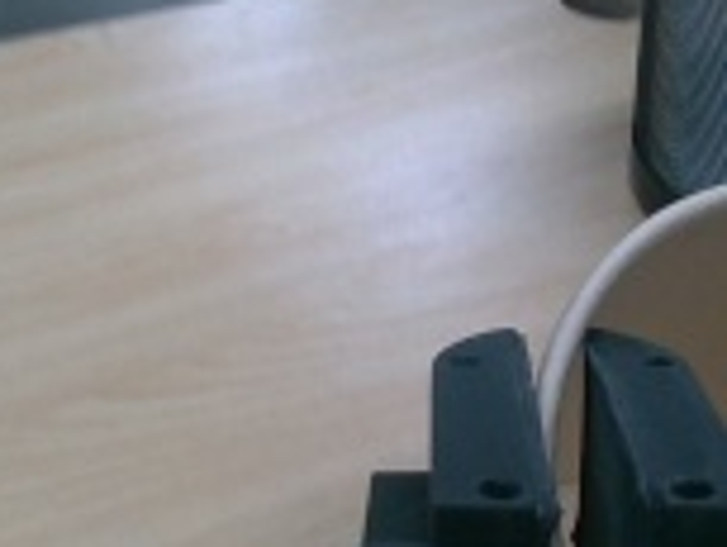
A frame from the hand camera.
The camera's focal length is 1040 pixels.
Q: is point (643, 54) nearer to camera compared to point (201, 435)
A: No.
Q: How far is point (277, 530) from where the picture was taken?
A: 271 mm.
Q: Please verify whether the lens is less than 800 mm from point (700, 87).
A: Yes.
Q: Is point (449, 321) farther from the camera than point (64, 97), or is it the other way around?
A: Point (64, 97).
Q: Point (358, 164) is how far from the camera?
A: 412 mm.
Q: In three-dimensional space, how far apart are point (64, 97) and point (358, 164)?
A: 132 mm.
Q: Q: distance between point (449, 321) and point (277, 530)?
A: 99 mm.
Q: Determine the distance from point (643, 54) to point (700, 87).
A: 38 mm.
